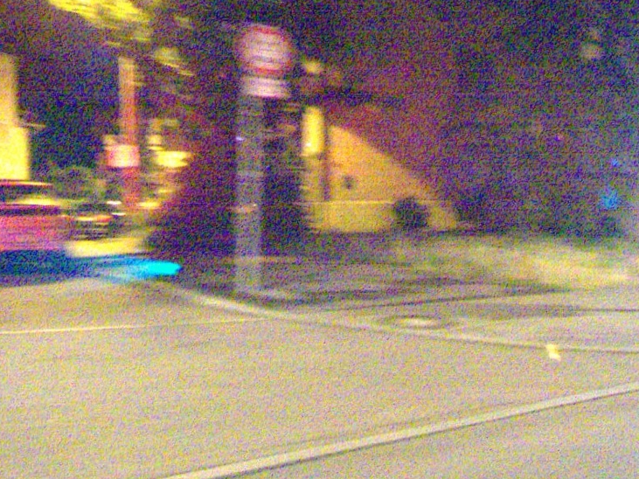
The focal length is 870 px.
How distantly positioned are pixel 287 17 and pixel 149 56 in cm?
355

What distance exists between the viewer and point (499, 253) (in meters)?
13.4

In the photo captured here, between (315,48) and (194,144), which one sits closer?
(194,144)

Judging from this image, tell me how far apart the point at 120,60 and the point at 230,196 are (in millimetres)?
5593

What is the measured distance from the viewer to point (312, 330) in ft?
28.1

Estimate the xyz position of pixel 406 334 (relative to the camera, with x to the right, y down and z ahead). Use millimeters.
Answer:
(839, 875, 8341)

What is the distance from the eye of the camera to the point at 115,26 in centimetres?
2121

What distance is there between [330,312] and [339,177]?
1815 cm

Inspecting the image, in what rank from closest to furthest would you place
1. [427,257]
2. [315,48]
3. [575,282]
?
1. [575,282]
2. [427,257]
3. [315,48]

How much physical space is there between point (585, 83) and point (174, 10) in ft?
39.8

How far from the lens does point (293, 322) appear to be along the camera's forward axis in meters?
8.95

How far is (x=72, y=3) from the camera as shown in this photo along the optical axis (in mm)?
22163

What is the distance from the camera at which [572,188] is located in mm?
25694

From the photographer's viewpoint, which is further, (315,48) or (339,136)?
(339,136)

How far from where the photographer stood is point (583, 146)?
25216 millimetres

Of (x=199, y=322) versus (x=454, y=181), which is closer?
(x=199, y=322)

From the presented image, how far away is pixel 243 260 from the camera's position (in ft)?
47.3

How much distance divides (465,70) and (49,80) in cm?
5251

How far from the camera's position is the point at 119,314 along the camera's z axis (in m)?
9.65

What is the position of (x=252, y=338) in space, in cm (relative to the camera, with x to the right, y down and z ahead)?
(-61, 88, 813)

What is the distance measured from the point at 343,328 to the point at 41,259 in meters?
8.41

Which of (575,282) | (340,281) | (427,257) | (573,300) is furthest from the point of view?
(427,257)

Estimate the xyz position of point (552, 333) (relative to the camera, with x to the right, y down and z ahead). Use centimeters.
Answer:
(233, 91, 860)
